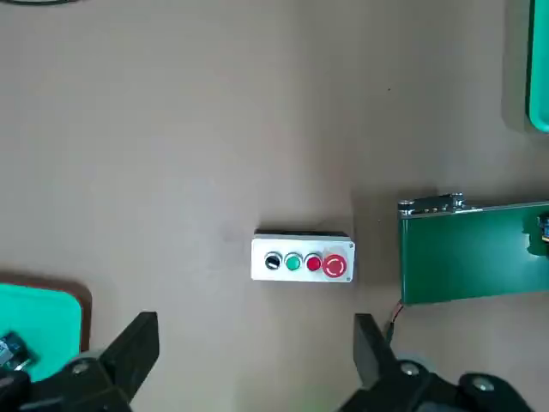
I need to know whether the smaller is less than 30 cm from the hand's fingertips.
a. Yes
b. No
Answer:
b. No
Looking at this frame, how far are the fingertips from the larger?
a. 39.2 cm
b. 80.8 cm
Answer:
a. 39.2 cm
